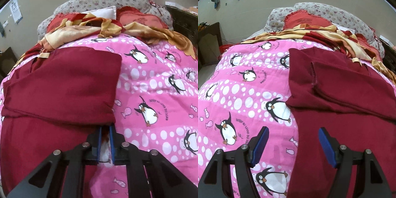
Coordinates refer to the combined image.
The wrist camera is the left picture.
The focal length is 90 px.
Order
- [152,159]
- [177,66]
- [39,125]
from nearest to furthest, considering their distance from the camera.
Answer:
[152,159] → [39,125] → [177,66]

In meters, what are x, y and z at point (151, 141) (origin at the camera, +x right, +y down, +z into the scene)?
(0.085, 0.070, 0.126)

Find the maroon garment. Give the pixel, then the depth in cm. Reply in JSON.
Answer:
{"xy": [57, 85], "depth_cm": 16.3}

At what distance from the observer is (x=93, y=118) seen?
0.117 m

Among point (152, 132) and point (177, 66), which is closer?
point (152, 132)

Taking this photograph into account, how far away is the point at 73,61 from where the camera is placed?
156mm

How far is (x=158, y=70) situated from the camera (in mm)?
168

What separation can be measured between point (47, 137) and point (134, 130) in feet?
0.482

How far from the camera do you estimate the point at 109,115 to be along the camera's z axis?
4.57 inches

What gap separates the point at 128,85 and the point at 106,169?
0.154m

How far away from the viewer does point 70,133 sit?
0.436 feet

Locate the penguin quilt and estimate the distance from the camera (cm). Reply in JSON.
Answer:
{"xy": [166, 99], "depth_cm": 15.3}

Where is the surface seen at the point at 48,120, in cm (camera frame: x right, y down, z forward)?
(-9.0, 3.6, 14.7)

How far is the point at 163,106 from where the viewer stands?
0.491ft

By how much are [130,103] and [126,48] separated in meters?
0.135

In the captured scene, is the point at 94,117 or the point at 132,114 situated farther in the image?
the point at 132,114

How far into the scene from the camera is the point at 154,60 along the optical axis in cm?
17.3

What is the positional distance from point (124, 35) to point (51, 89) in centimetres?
28.9

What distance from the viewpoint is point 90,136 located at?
3.65 inches
